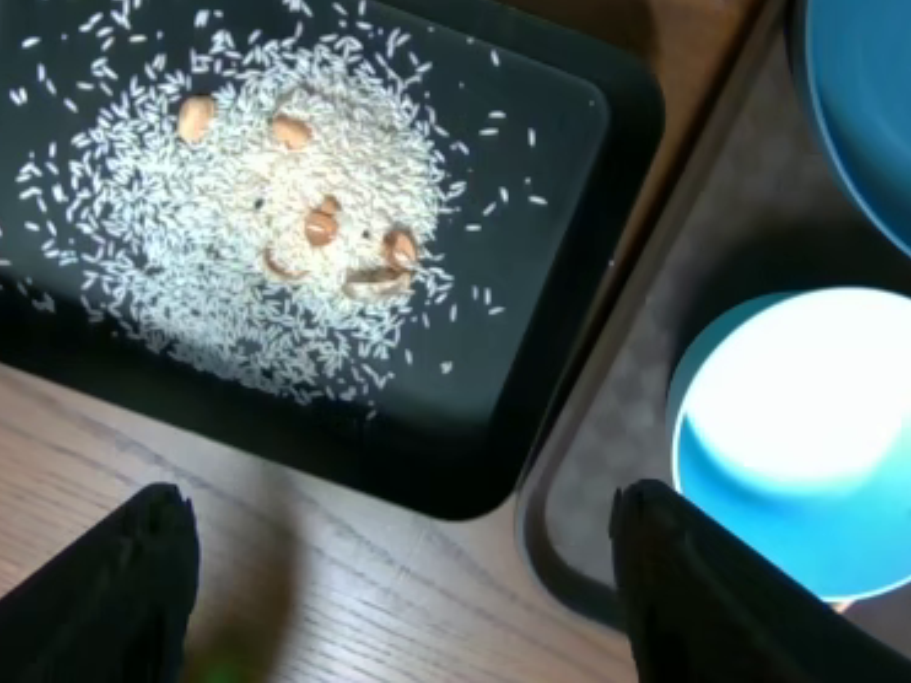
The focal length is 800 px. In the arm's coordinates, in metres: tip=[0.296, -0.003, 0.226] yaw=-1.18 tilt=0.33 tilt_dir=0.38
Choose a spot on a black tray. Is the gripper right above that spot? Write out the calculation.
Black tray: at (430, 445)
Spot straight below the gripper: (392, 257)
Offset right in the image ≈ 0.017 m
Offset up in the image ≈ -0.082 m
Image right, in the arm's axes = (cos(yaw), sin(yaw)) = (cos(-1.18), sin(-1.18)) = (0.381, -0.925)
Image up, in the arm's axes = (-sin(yaw), cos(yaw)) = (0.925, 0.381)
Move = offset right × image right + offset up × image up = 0.017 × (0.381, -0.925) + (-0.082) × (0.925, 0.381) = (-0.069, -0.047) m
New position = tip + move = (0.296, -0.003) + (-0.069, -0.047) = (0.227, -0.050) m
Length of the move = √((-0.069)² + (-0.047)²) = 0.083 m
Lined up (within 0.02 m)? 0.083 ≥ 0.02, so no
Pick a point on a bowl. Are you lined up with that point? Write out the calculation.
Bowl: at (836, 399)
Spot straight below the gripper: (392, 257)
Offset right in the image ≈ 0.182 m
Offset up in the image ≈ -0.057 m
Image right, in the arm's axes = (cos(yaw), sin(yaw)) = (cos(-1.18), sin(-1.18)) = (0.381, -0.925)
Image up, in the arm's axes = (-sin(yaw), cos(yaw)) = (0.925, 0.381)
Move = offset right × image right + offset up × image up = 0.182 × (0.381, -0.925) + (-0.057) × (0.925, 0.381) = (0.017, -0.190) m
New position = tip + move = (0.296, -0.003) + (0.017, -0.190) = (0.313, -0.193) m
Length of the move = √(0.017² + (-0.190)²) = 0.191 m
Lined up (within 0.02 m)? 0.191 ≥ 0.02, so no
